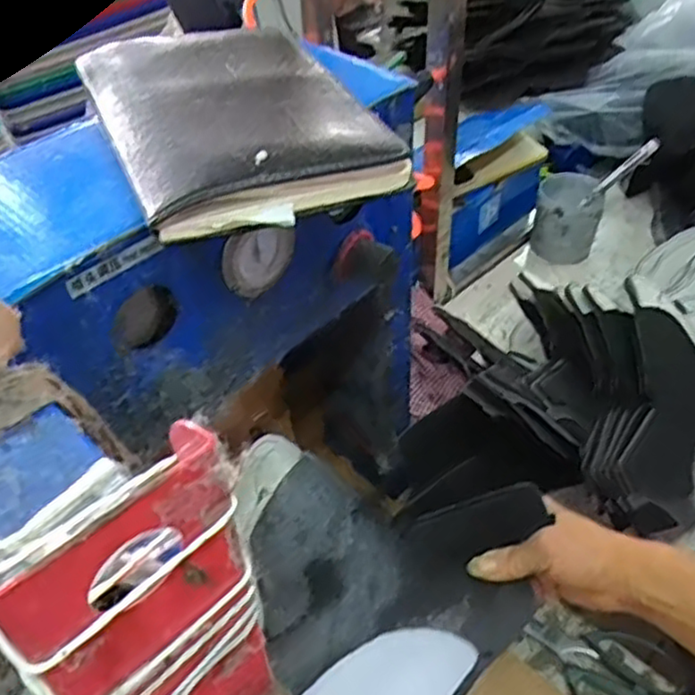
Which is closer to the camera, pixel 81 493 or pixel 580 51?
pixel 81 493

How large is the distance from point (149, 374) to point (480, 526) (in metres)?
0.24

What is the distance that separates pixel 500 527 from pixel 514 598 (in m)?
0.05

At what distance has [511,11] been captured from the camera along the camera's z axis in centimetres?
111.6

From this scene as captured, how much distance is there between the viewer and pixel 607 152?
1.02 meters

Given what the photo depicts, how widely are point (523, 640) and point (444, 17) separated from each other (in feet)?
1.88

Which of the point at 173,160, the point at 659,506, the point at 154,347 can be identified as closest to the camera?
the point at 173,160

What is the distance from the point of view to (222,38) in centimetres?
47.1

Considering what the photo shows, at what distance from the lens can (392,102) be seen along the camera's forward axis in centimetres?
46.6

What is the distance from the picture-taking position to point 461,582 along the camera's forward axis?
480 millimetres

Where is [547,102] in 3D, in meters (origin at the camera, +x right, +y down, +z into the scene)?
(0.291, -0.357, 1.030)

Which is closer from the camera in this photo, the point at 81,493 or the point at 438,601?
the point at 81,493

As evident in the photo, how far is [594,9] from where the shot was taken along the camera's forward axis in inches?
42.44

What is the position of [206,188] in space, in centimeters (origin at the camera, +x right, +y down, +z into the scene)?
(-6.8, -7.7, 34.2)

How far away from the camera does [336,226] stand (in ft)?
1.60

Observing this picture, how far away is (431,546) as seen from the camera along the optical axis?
1.588ft

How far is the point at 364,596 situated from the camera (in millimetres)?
475

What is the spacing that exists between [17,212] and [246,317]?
0.15 metres

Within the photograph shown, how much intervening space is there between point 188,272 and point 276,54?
16.5cm

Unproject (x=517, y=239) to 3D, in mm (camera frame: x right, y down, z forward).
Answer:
(229, -145, 951)

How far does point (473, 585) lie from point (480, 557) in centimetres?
1.9

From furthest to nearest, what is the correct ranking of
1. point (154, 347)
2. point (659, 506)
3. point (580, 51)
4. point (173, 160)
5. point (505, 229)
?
1. point (580, 51)
2. point (505, 229)
3. point (659, 506)
4. point (154, 347)
5. point (173, 160)

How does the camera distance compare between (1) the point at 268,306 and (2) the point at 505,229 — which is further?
(2) the point at 505,229
